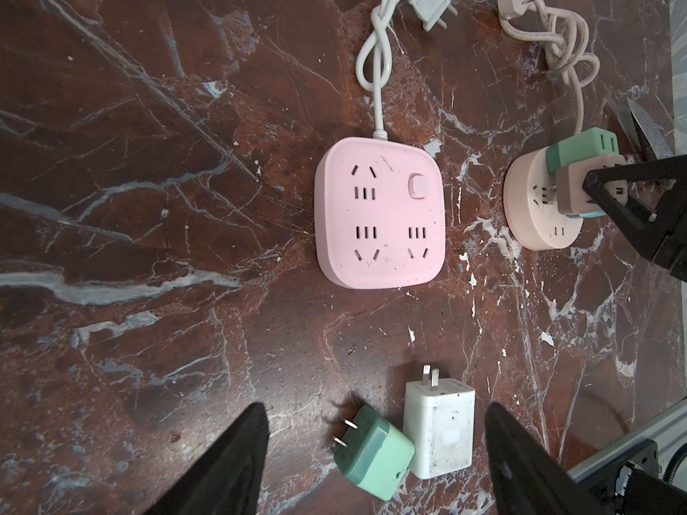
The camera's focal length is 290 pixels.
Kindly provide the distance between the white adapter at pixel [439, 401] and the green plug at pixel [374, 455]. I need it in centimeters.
About 6.0 centimeters apart.
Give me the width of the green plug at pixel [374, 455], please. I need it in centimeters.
Maybe 5.1 centimeters.
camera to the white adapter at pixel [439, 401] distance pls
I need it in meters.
Roughly 0.221 meters.
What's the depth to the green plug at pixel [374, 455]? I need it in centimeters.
Approximately 19.9 centimeters.
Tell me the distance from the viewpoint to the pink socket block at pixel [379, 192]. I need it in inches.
Looks like 8.0 inches.
